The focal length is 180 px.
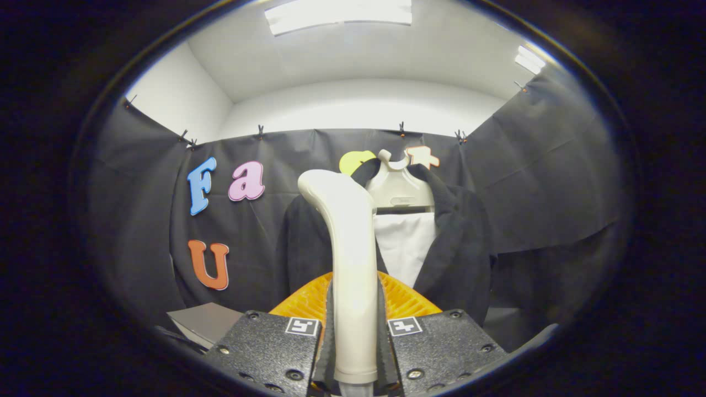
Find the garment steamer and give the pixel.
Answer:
[353, 264]

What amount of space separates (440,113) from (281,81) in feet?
4.834

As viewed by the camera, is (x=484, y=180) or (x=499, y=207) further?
(x=484, y=180)

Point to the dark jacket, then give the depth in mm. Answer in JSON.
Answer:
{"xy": [469, 243], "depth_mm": 252}

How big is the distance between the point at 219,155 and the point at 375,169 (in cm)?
93.3

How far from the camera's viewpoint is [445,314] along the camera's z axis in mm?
62

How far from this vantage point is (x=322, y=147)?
0.805m

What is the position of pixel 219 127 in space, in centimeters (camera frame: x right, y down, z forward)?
(-125.6, -75.8, 108.7)

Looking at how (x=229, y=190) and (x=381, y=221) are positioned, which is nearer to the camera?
(x=381, y=221)

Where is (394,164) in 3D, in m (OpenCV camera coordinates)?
(0.067, -0.079, 0.322)

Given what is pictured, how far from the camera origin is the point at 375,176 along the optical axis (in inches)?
12.46

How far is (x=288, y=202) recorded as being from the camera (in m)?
0.704

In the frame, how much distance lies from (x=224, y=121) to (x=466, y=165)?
6.594 feet

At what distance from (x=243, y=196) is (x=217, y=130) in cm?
107.6

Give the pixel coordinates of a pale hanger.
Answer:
(398, 191)

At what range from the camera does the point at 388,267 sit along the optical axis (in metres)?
0.233

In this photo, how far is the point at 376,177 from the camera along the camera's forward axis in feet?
1.022

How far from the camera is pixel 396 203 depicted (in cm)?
28.8

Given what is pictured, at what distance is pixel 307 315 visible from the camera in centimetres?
7.4
